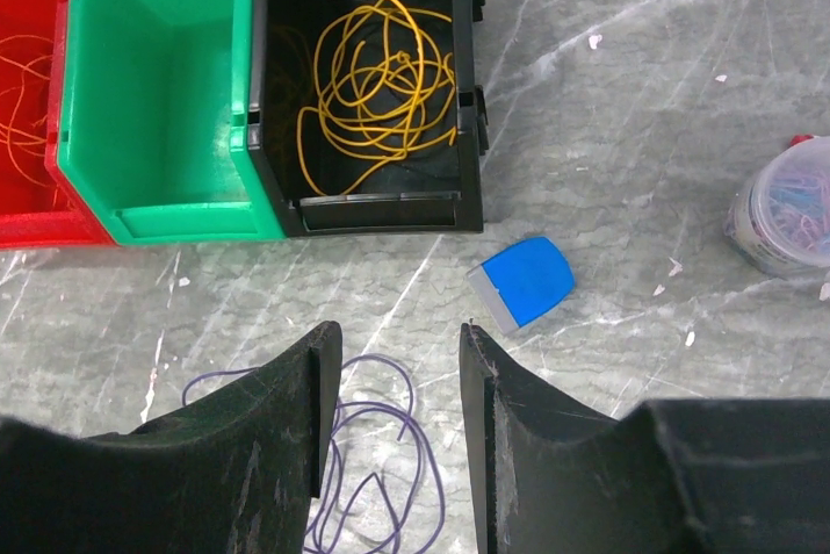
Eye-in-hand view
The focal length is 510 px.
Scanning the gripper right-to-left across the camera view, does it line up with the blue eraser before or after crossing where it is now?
before
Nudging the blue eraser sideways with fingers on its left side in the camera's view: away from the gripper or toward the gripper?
away from the gripper
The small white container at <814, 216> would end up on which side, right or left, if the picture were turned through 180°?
left
